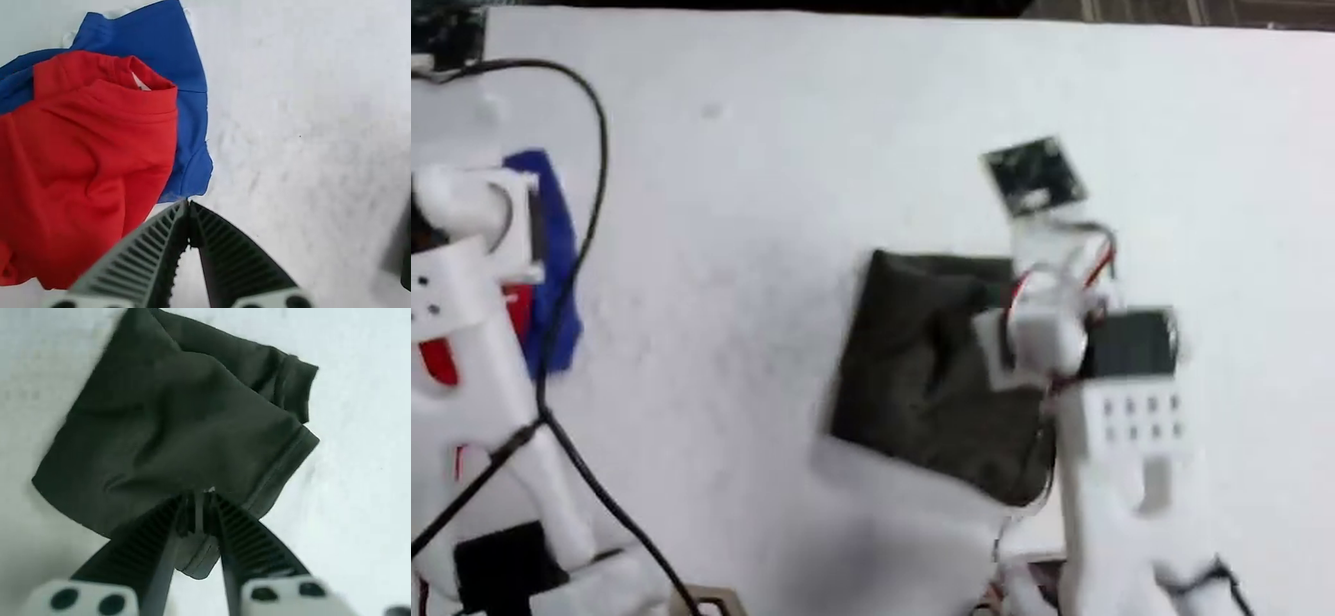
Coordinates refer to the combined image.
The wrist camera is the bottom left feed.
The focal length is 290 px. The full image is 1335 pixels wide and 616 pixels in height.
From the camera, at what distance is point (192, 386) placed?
0.763ft

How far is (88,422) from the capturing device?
23.4cm

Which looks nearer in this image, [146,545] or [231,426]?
[146,545]

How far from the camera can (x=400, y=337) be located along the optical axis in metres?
0.256

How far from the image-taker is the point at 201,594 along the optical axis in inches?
9.91

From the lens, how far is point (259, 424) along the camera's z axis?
0.235m

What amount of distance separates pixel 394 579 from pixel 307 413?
17.0 centimetres

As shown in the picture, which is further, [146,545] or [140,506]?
[140,506]

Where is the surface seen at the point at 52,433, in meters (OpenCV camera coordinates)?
(-0.130, -0.023, 0.237)

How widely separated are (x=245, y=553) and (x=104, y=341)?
8.56 inches

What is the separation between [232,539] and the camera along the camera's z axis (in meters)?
0.101

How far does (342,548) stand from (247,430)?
0.446 feet

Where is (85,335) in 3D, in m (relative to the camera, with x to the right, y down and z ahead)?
(-0.103, -0.104, 0.238)

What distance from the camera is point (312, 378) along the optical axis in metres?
0.238

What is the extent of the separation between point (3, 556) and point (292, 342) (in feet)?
0.990

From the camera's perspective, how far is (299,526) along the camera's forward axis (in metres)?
0.254

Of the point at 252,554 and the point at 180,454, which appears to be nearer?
the point at 252,554
